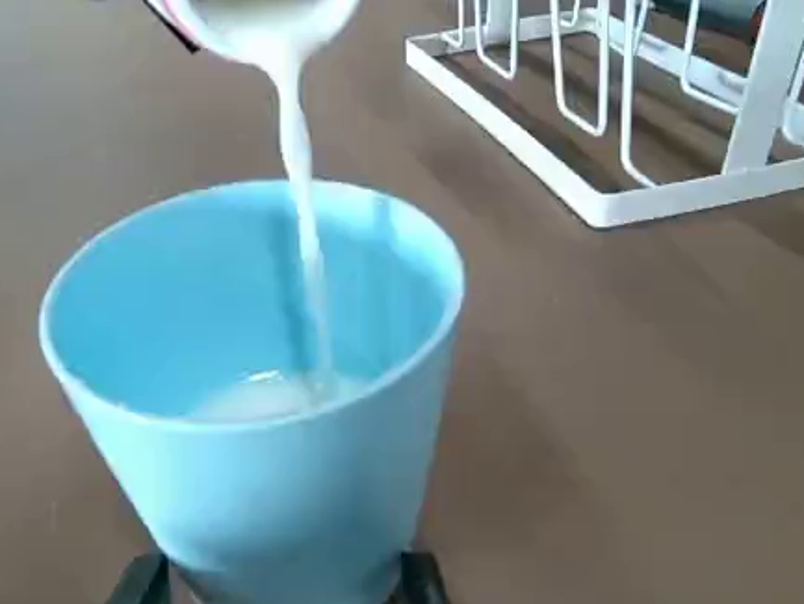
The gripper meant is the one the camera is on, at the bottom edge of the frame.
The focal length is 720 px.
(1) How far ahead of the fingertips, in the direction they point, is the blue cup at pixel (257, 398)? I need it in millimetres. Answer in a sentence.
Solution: Counting only the direction the gripper points, the blue cup at pixel (257, 398) is ahead of the jaw tips by 22 millimetres.
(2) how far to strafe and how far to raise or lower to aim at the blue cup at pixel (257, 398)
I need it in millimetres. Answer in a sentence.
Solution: Centering the claw on the blue cup at pixel (257, 398) means moving it 9 millimetres left and 35 millimetres up.
